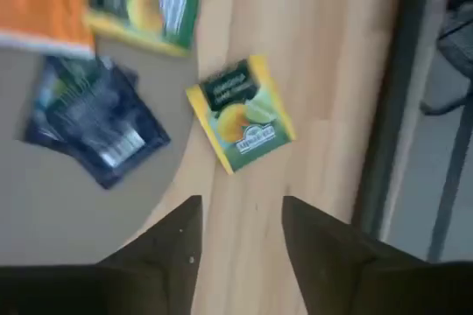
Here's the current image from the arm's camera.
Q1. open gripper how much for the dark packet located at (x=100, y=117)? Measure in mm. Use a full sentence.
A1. Side to side, the width of the dark packet located at (x=100, y=117) is about 62 millimeters.

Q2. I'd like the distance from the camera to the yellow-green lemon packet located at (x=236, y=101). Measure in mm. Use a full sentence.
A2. The yellow-green lemon packet located at (x=236, y=101) sits 220 millimeters from the camera.

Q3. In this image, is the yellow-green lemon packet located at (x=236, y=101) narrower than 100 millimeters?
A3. Yes.

